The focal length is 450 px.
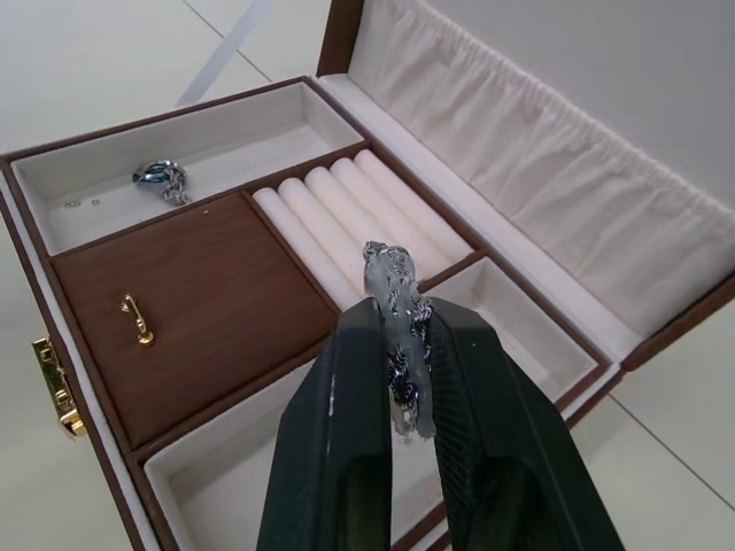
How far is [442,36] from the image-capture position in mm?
216

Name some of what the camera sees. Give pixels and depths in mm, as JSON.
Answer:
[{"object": "silver trinket", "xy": [393, 301], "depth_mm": 95}]

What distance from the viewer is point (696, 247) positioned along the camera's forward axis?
6.35 inches

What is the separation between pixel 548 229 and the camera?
20.6 cm

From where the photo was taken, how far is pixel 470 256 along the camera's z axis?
194mm

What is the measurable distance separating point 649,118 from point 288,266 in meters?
0.144

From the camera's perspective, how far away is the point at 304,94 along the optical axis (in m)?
0.272

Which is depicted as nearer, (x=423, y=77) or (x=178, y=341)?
(x=178, y=341)

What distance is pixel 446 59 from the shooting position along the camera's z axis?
0.218m

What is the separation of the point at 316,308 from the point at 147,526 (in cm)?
8.3

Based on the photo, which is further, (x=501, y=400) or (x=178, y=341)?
(x=178, y=341)

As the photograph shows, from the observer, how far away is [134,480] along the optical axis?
12.8 centimetres

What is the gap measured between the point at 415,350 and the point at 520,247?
0.137 meters

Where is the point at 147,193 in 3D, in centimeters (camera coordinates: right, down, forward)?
(-11.4, -4.2, 23.4)

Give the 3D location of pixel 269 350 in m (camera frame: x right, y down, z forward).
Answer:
(-0.033, 0.026, 0.152)

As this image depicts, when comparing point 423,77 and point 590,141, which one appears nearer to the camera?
point 590,141

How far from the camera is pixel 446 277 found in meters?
0.184

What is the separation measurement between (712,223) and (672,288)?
0.029m
